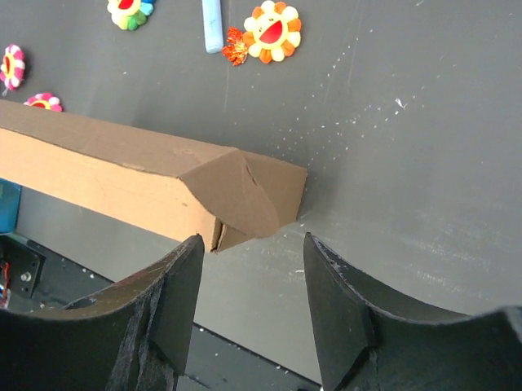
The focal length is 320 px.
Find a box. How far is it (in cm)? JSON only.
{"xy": [231, 199], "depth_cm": 16.4}
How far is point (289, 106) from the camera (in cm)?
36.9
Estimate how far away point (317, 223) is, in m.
0.351
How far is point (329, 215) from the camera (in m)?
0.347
